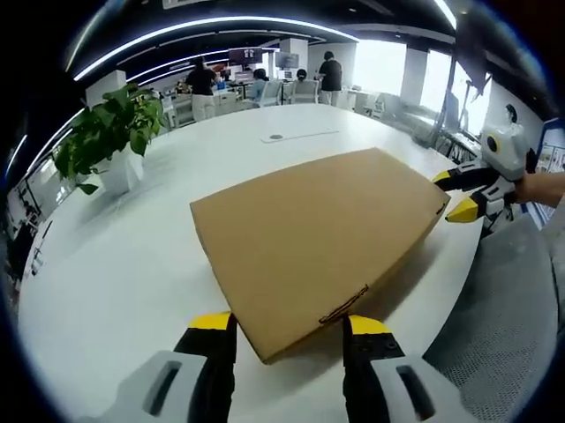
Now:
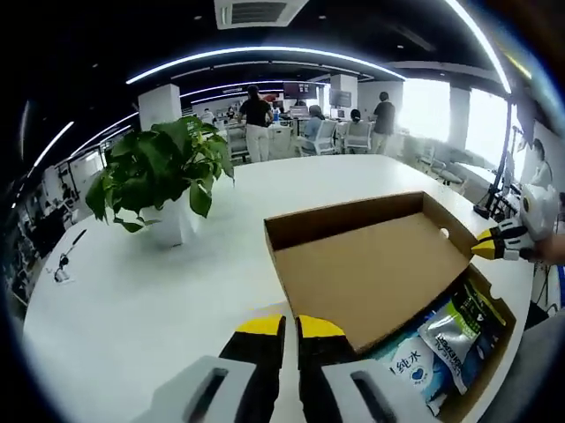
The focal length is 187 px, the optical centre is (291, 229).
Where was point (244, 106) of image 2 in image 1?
[190, 76]
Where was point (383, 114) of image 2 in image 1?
[331, 72]
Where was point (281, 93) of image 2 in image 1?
[228, 62]
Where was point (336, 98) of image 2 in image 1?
[283, 60]
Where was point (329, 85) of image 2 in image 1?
[278, 49]
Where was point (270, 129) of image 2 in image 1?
[216, 97]
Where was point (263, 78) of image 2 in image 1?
[210, 50]
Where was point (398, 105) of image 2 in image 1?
[350, 64]
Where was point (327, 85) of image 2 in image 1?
[276, 50]
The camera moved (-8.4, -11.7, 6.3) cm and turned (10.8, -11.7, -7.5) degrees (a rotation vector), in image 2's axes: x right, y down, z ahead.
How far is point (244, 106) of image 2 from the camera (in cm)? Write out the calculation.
Match in image 1: (190, 76)
Lens distortion: too large to triangulate
Depth by eye ≈ 210.0 cm
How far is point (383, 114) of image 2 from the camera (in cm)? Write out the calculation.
Match in image 1: (331, 72)
Lens distortion: too large to triangulate
Depth by eye ≈ 246.0 cm
